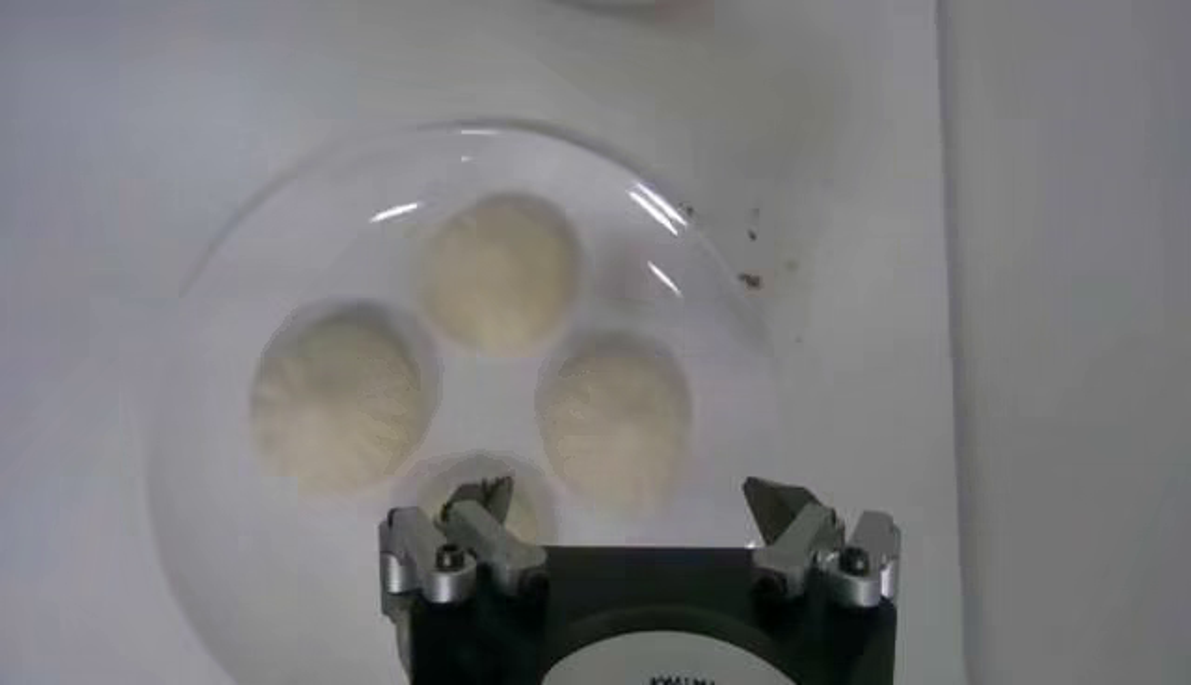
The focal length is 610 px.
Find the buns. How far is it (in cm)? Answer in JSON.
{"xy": [499, 274], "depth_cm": 33.3}
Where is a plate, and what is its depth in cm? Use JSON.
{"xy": [224, 334], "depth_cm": 28.9}
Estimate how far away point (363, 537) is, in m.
0.301
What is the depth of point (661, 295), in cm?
35.0
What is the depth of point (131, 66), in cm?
31.5
